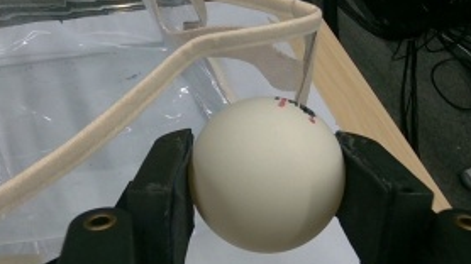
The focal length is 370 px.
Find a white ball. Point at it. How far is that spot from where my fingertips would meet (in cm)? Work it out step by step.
Where the fingertips would meet: at (262, 159), depth ≈ 11.2 cm
White ball: at (265, 171), depth ≈ 8.0 cm
Forward = object depth - fingertip depth = 8.0 - 11.2 = -3.2 cm
Right of the fingertips ≈ -0.2 cm
Down from the fingertips ≈ 0.1 cm
Total distance = √(forward² + right² + down²) = √((-3.2)² + (-0.2)² + 0.1²) = 3.2 cm
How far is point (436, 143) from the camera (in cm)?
129.8
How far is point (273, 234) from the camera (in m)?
0.082
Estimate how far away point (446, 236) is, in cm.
6.3
